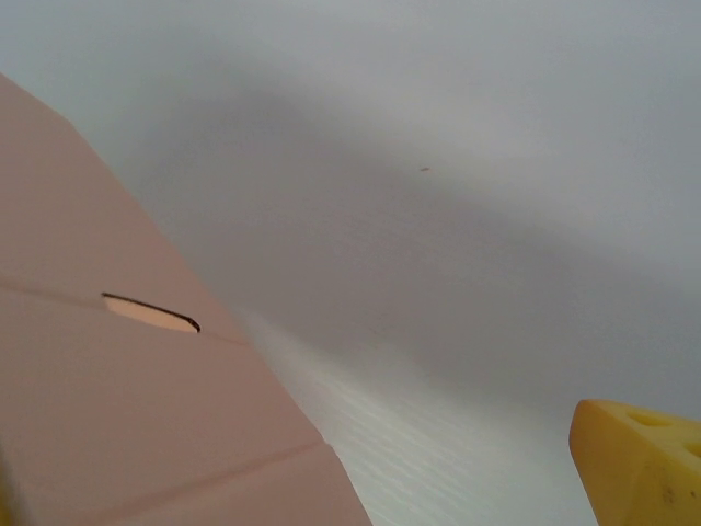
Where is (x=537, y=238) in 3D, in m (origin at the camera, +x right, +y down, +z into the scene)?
(0.093, -0.012, 0.215)

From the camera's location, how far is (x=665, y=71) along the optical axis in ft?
0.761

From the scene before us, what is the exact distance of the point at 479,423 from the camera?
0.633 feet

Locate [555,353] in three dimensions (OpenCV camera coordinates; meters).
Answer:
(0.094, 0.042, 0.197)

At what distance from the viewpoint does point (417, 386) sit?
0.665 ft

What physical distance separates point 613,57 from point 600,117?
0.136 feet

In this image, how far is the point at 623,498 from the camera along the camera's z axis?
0.255 feet

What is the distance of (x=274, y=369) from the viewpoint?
21.7cm

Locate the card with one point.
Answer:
(131, 416)

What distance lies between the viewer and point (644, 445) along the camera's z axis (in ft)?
0.236

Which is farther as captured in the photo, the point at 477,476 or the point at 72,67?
the point at 72,67

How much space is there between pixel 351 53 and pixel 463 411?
0.224 metres

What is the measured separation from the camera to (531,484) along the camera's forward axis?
182 millimetres

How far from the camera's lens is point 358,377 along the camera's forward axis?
209 mm

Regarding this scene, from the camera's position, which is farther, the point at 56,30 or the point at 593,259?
the point at 56,30

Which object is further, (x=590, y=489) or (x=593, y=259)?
(x=593, y=259)

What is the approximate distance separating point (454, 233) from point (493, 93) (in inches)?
3.56

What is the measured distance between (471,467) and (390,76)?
221mm
